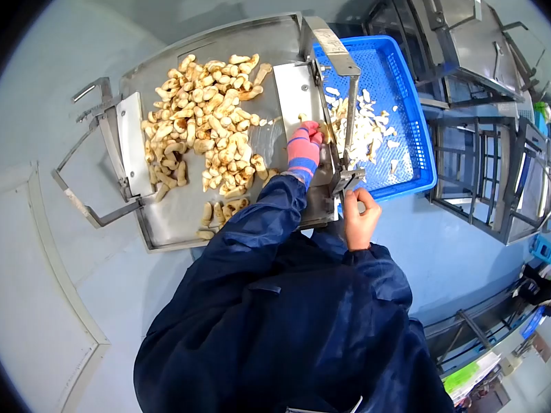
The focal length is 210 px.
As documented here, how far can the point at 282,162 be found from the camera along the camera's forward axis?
51.1 cm

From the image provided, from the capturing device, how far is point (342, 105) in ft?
2.184

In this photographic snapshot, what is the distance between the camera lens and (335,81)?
2.117ft

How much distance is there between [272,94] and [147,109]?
396 millimetres

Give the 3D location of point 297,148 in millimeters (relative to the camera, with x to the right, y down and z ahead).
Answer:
(42, -117, 417)

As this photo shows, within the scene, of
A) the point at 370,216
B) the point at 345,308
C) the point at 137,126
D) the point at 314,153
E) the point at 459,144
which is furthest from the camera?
the point at 459,144

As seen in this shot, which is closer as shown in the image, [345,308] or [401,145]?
[345,308]

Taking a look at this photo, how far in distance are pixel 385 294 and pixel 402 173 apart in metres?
0.552

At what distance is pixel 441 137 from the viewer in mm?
1039

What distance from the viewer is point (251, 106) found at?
0.490m

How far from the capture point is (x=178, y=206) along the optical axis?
56.0 centimetres

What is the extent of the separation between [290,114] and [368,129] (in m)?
0.352

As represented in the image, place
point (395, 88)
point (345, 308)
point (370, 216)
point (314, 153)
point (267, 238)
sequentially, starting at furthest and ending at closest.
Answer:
point (395, 88) > point (314, 153) > point (267, 238) > point (370, 216) > point (345, 308)

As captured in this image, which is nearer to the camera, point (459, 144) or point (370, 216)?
point (370, 216)

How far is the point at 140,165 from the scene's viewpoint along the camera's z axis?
50.3 cm

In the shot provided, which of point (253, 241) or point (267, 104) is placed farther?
point (267, 104)

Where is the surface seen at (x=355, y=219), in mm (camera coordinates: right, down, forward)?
(127, 20, 320)

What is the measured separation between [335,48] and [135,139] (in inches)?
21.40

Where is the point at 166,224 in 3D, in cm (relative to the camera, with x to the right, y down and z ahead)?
(-32.6, 4.8, 57.1)

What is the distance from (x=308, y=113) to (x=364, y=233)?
302mm

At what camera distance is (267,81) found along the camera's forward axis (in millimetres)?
459

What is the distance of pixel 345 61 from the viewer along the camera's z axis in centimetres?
20.2

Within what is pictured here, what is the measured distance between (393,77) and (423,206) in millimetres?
1086
